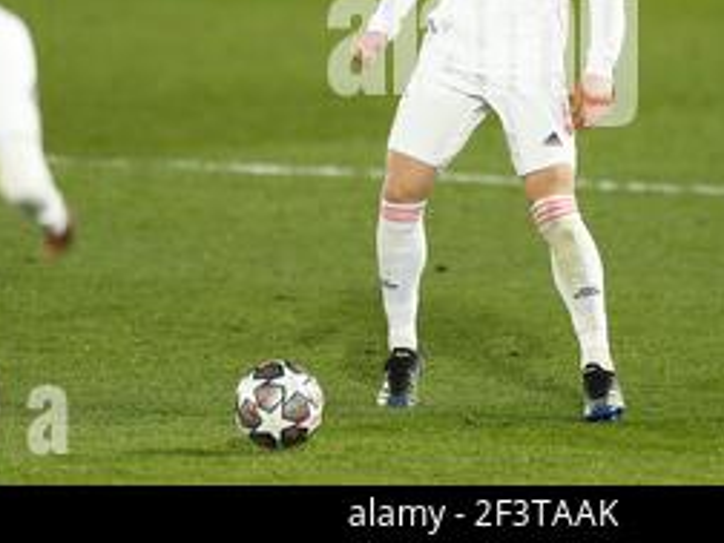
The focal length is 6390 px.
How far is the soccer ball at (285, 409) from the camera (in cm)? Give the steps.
Edge pixels: (234, 404), (325, 404)
Actual span ≈ 28.3 cm
Apparent span = 325 - 234 = 91 px
Depth = focal length * actual span / apparent span = 6390 * 28.3 / 91 = 1987.2 cm
